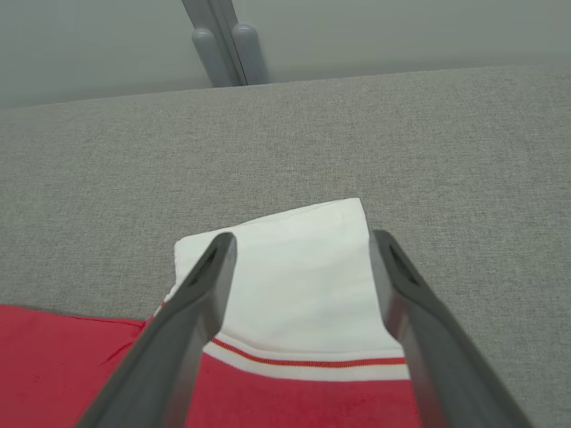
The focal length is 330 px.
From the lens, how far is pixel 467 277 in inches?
8.20

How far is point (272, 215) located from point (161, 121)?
149mm

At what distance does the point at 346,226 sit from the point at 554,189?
0.489 feet

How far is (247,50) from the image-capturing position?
56.4cm

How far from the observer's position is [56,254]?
249 mm

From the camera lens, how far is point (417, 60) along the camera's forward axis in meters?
0.561

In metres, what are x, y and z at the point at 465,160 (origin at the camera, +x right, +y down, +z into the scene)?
(0.134, -0.040, 0.244)

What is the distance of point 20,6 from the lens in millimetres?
508

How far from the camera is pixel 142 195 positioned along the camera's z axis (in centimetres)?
26.2

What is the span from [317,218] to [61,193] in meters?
0.212

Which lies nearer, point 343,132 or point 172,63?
point 343,132

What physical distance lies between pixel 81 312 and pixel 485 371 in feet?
0.807

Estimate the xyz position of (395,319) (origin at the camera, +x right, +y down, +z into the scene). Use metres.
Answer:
(0.028, 0.027, 0.084)

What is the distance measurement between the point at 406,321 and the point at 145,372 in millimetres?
57

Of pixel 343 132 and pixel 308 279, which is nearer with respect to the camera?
pixel 308 279

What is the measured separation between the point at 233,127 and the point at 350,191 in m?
0.119

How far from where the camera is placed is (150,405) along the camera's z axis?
2.29 inches

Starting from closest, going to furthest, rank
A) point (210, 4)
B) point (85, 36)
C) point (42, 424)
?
1. point (42, 424)
2. point (210, 4)
3. point (85, 36)

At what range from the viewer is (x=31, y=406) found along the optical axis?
7.92 inches

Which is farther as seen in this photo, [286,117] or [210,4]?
[210,4]

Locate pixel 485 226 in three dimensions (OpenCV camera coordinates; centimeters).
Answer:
(13.4, 0.8, 22.1)

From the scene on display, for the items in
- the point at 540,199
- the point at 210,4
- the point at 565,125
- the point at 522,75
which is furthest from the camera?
the point at 210,4

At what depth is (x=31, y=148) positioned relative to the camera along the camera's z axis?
306 mm
